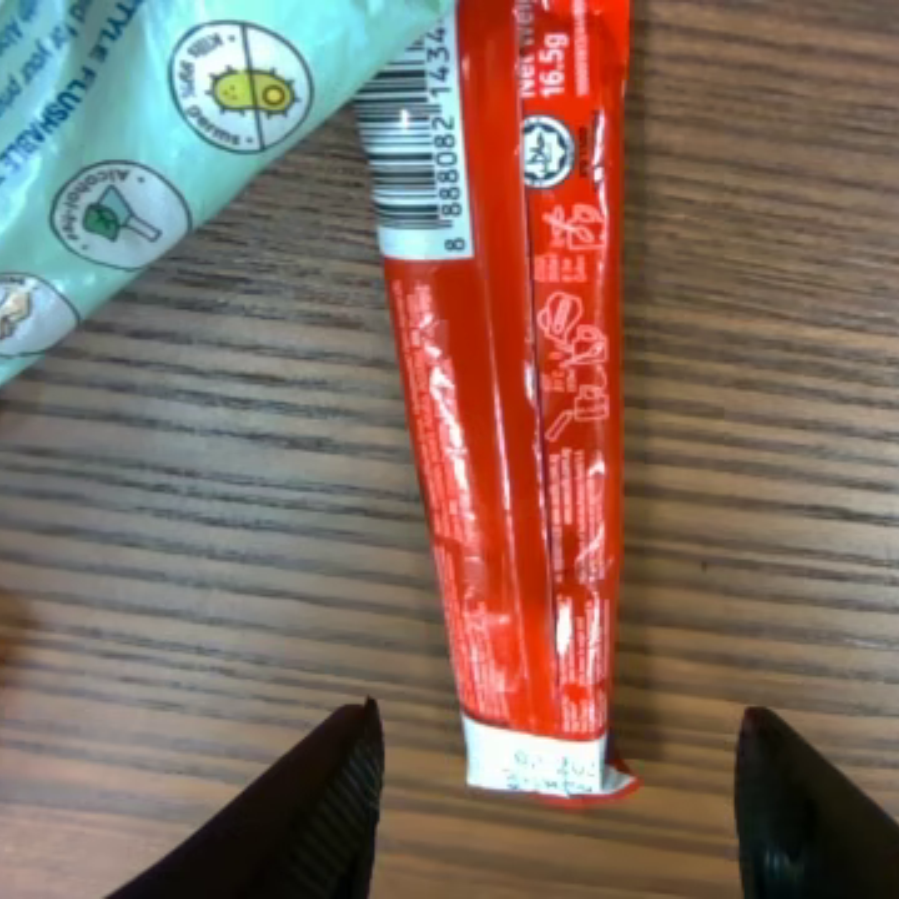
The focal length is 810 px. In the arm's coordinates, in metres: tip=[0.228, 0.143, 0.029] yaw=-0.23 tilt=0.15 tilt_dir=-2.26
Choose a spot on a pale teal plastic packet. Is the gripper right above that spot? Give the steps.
Pale teal plastic packet: pixel (111, 108)
Going straight down, the gripper lands at: (570, 581)
Error right in the picture ≈ -0.041 m
Error up in the picture ≈ 0.067 m
Picture right, in the arm's axes = (cos(yaw), sin(yaw)) = (cos(-0.23), sin(-0.23)) = (0.974, -0.228)
Picture up, in the arm's axes = (-sin(yaw), cos(yaw)) = (0.228, 0.974)
Move = error right * picture right + error up * picture up = -0.041 * (0.974, -0.228) + 0.067 * (0.228, 0.974) = (-0.025, 0.075) m
New position = tip + move = (0.228, 0.143) + (-0.025, 0.075) = (0.203, 0.218) m
Length of the move = sqrt((-0.025)^2 + 0.075^2) = 0.079 m
Lined up (within 0.02 m)? 0.079 >= 0.02, so no
